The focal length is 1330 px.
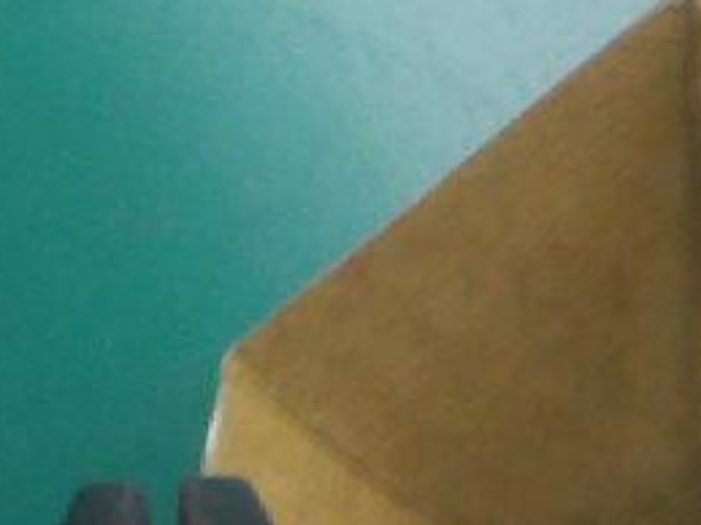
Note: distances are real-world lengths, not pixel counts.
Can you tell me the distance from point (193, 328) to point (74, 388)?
4.3 centimetres

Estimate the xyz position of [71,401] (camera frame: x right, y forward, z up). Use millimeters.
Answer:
(-87, 413, -44)

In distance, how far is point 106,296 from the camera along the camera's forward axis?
0.42m

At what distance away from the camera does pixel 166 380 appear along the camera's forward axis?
0.41 m

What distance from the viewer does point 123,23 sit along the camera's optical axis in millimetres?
454

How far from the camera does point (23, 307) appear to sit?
1.405 ft

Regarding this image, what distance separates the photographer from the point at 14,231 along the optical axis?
17.29 inches

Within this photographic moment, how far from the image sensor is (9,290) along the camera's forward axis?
432 millimetres

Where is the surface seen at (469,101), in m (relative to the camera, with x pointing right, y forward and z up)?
(0.035, 0.409, 0.048)

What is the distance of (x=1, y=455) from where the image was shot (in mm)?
413

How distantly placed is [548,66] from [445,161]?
0.04 m

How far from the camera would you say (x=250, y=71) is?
0.43 meters

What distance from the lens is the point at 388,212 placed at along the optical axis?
1.330 feet

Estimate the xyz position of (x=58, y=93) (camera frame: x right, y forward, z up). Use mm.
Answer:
(-100, 452, 59)
